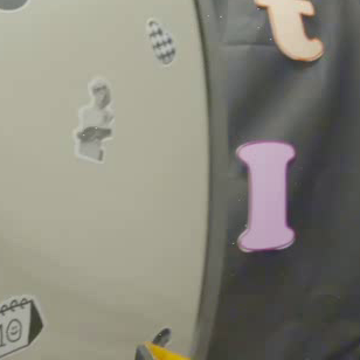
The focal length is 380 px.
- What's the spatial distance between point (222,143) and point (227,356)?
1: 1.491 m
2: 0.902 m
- 2
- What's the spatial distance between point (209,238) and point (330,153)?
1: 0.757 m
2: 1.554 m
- 1
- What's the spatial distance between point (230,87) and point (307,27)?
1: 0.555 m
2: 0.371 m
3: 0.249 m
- 2
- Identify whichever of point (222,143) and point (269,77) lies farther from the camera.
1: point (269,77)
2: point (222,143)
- 1
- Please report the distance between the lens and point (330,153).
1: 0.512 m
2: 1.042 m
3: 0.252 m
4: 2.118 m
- 2
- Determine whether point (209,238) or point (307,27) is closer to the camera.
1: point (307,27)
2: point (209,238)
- 2
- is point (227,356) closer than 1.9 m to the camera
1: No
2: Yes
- 2
